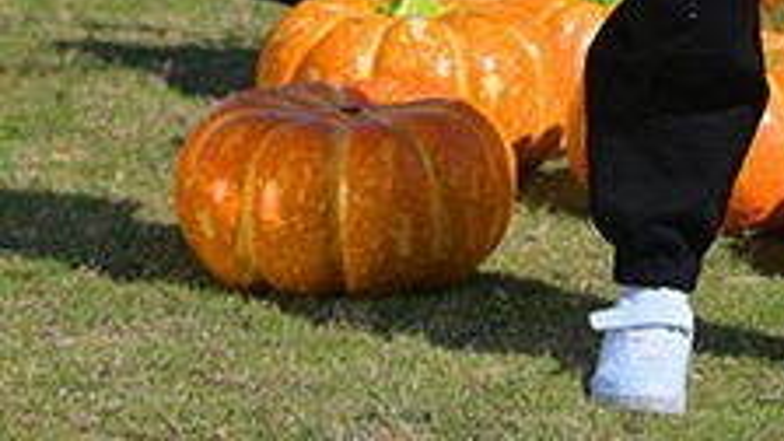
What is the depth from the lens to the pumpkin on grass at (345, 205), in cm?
809.6
